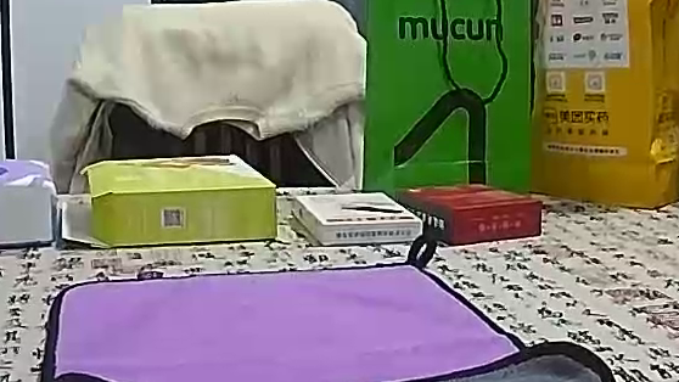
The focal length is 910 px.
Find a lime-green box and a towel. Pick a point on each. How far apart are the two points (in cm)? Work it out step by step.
Lime-green box: at (142, 200), depth ~ 81.6 cm
Towel: at (278, 68), depth ~ 178.3 cm
Gap across the image ~ 33.3 cm
Depth gap = 178.3 - 81.6 = 96.7 cm
Distance = sqrt(gap across the image**2 + depth gap**2) = sqrt(33.3**2 + 96.7**2) = 102.3 cm
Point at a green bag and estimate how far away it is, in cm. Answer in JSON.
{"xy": [447, 107], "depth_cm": 96.1}
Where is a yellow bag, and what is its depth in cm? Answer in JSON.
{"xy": [609, 112], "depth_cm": 95.5}
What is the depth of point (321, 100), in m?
1.78
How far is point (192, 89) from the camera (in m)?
1.77
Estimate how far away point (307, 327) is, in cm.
58.7
